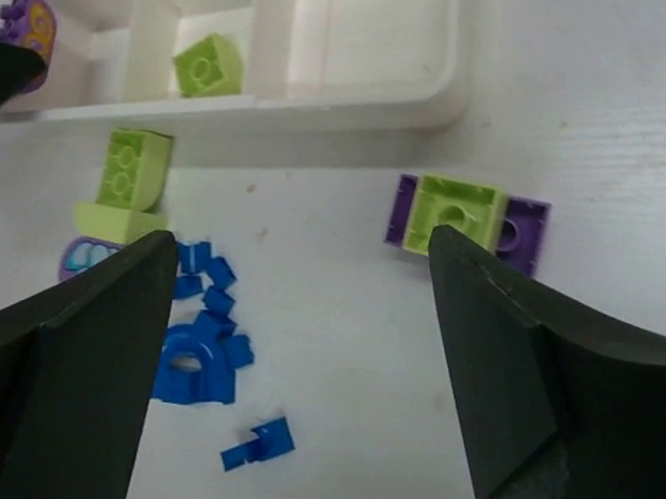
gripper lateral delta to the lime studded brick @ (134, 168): 10 centimeters to the left.
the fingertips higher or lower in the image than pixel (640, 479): Higher.
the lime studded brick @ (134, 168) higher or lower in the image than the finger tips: Higher.
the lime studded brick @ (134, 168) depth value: 33 centimeters.
